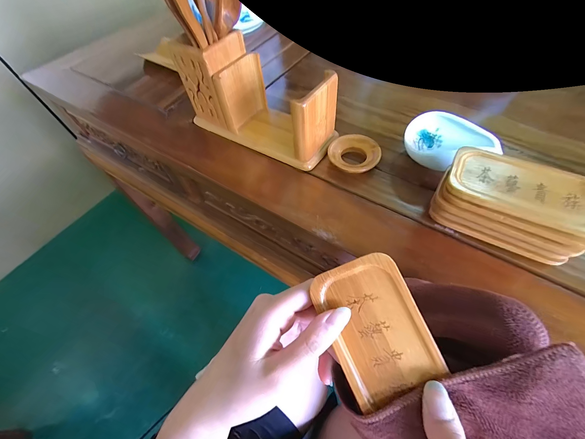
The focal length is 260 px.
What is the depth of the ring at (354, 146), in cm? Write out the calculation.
Opposite edges: (327, 153), (381, 153)
Real size ≈ 6.3 cm
Size in the image = 381 − 327 = 54 px
Depth = focal length × real size / size in the image = 260 × 6.3 / 54 = 30.3 cm
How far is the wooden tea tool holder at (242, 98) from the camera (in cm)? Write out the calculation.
Opposite edges: (168, 51), (335, 120)
Real size ≈ 21.5 cm
Size in the image = √((335 − 168)² + (120 − 51)²) = 181 px
Depth = focal length × real size / size in the image = 260 × 21.5 / 181 = 30.9 cm
